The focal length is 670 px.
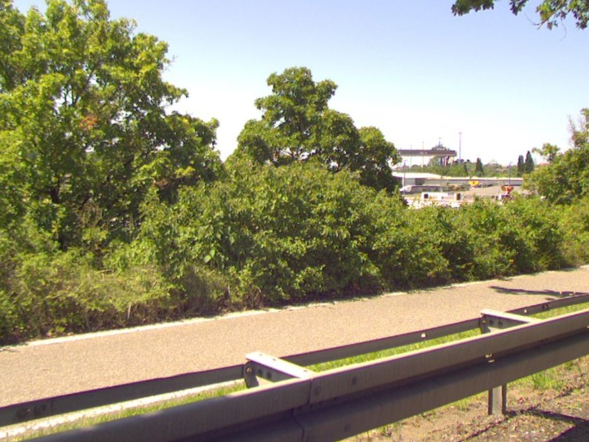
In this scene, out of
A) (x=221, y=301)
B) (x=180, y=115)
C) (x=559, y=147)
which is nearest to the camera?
(x=221, y=301)

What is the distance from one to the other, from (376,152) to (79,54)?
11.4m

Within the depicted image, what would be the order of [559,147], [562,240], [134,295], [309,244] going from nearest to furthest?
1. [134,295]
2. [309,244]
3. [562,240]
4. [559,147]

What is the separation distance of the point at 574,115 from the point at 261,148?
15311mm

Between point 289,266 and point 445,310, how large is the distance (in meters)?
1.91

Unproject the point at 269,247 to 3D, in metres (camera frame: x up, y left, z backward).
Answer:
(-0.30, 0.31, -7.94)

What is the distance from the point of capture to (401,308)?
8.05 metres

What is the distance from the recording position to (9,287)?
235 inches

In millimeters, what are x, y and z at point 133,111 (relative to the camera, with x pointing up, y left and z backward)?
(1626, 2480, -10115)

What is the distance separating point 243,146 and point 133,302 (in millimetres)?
12325

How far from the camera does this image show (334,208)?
9145 mm

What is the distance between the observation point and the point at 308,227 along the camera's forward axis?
8.50 meters

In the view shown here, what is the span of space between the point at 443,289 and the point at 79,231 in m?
5.13

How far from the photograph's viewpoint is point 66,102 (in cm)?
917

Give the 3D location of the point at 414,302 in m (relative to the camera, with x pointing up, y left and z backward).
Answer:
(-0.98, -1.48, -8.53)

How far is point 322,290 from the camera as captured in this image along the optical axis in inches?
341

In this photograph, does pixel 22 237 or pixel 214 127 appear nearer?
pixel 22 237

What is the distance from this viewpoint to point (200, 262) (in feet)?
25.0

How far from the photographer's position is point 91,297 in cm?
632

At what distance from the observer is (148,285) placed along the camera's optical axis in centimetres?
681

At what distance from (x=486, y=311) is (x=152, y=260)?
13.1ft

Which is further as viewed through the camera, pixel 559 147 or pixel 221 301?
pixel 559 147

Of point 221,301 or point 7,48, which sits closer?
point 221,301
